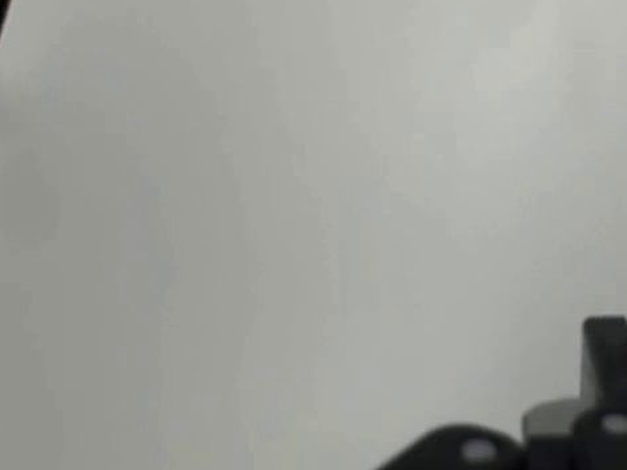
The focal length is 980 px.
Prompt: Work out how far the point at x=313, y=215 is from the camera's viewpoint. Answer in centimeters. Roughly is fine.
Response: Around 37 cm.

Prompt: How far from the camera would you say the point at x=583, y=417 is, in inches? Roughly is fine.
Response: Close to 5 in.

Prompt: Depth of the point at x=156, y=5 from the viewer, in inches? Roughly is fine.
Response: The depth is 15 in.

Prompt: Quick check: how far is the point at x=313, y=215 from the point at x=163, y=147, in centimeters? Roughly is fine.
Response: I get 7 cm.

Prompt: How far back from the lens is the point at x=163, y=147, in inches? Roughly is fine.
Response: The point at x=163, y=147 sits about 15 in away.

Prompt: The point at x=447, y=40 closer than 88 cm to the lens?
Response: Yes.

